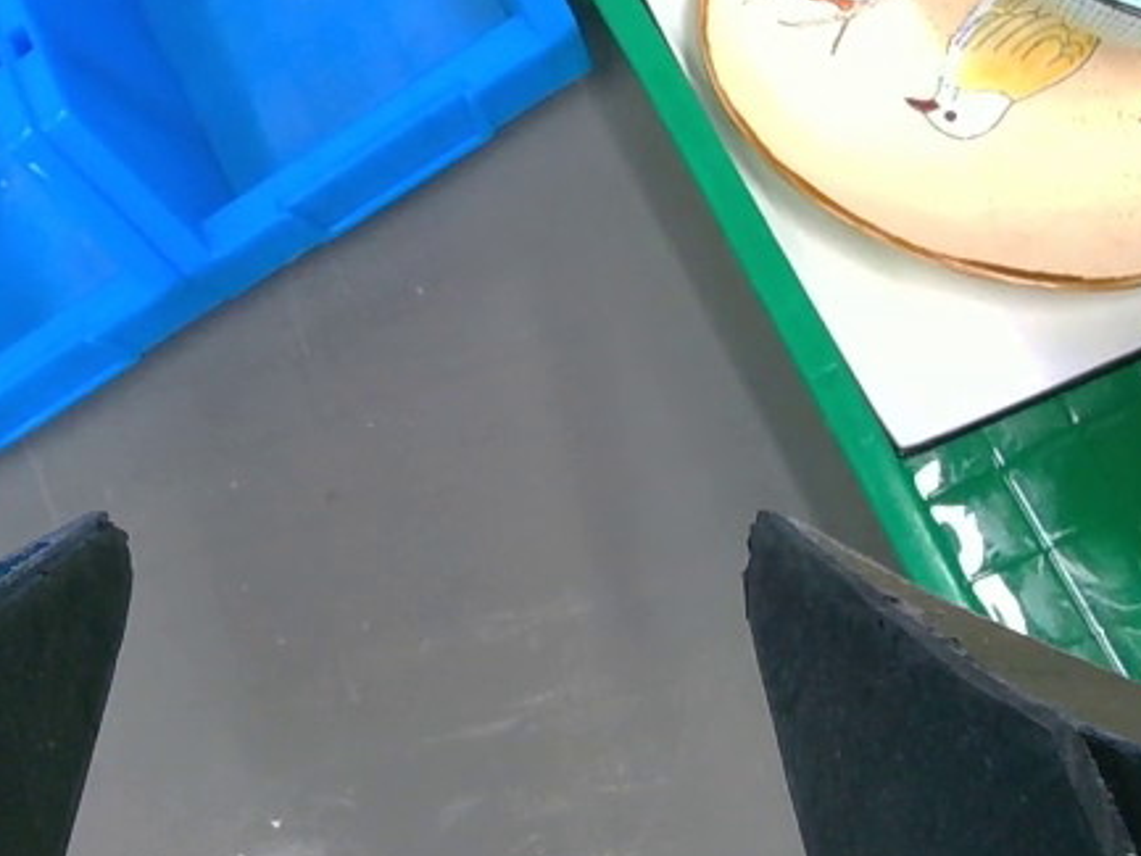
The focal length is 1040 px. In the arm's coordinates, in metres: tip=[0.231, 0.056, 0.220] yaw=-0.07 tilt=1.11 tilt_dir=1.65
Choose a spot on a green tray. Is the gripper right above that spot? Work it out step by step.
Green tray: pixel (1036, 522)
Going straight down, the gripper lands at: (627, 585)
Offset right in the image ≈ 0.125 m
Offset up in the image ≈ 0.017 m
Image right, in the arm's axes = (cos(yaw), sin(yaw)) = (cos(-0.07), sin(-0.07)) = (0.998, -0.070)
Image up, in the arm's axes = (-sin(yaw), cos(yaw)) = (0.070, 0.998)
Move = offset right × image right + offset up × image up = 0.125 × (0.998, -0.070) + 0.017 × (0.070, 0.998) = (0.126, 0.008) m
New position = tip + move = (0.231, 0.056) + (0.126, 0.008) = (0.357, 0.064) m
Distance to move = √(0.126² + 0.008²) = 0.126 m
Lined up (within 0.02 m)? 0.126 ≥ 0.02, so no
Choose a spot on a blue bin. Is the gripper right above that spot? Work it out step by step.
Blue bin: pixel (14, 53)
Going straight down, the gripper lands at: (627, 585)
Offset right in the image ≈ -0.160 m
Offset up in the image ≈ 0.151 m
Image right, in the arm's axes = (cos(yaw), sin(yaw)) = (cos(-0.07), sin(-0.07)) = (0.998, -0.070)
Image up, in the arm's axes = (-sin(yaw), cos(yaw)) = (0.070, 0.998)
Move = offset right × image right + offset up × image up = -0.160 × (0.998, -0.070) + 0.151 × (0.070, 0.998) = (-0.149, 0.162) m
New position = tip + move = (0.231, 0.056) + (-0.149, 0.162) = (0.082, 0.218) m
Distance to move = √((-0.149)² + 0.162²) = 0.220 m
Lined up (within 0.02 m)? 0.220 ≥ 0.02, so no
